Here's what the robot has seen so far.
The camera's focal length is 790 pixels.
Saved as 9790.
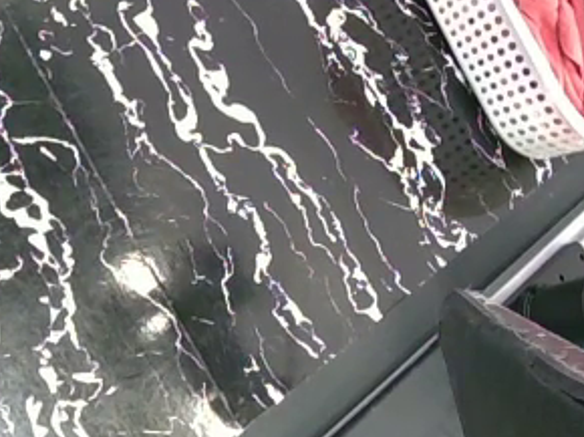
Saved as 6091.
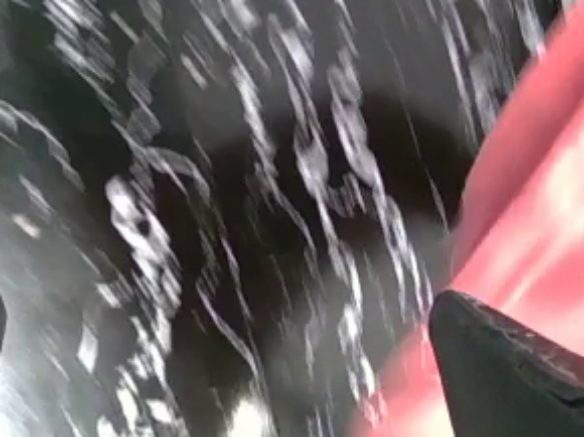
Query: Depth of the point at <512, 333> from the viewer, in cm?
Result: 11.9 centimeters
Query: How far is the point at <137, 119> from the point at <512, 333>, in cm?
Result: 34.6 centimeters
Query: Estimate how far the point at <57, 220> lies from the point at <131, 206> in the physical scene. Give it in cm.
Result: 4.4 centimeters
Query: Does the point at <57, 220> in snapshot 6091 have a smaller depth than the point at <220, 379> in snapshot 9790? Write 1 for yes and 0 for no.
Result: 1
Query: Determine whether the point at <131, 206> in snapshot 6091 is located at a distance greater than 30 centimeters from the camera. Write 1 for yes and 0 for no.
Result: 1
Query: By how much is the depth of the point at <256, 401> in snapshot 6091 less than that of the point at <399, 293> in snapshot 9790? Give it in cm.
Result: 11.3 centimeters
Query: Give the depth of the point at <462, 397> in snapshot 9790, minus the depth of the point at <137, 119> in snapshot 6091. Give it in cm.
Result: -29.2 centimeters
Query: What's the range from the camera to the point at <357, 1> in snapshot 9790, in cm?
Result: 65.2 centimeters
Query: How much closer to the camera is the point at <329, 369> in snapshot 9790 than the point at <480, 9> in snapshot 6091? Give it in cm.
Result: 9.2 centimeters
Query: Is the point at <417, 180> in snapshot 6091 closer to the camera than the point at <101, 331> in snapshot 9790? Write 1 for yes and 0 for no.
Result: 0
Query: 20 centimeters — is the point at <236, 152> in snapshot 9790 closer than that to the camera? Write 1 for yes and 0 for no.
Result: 0
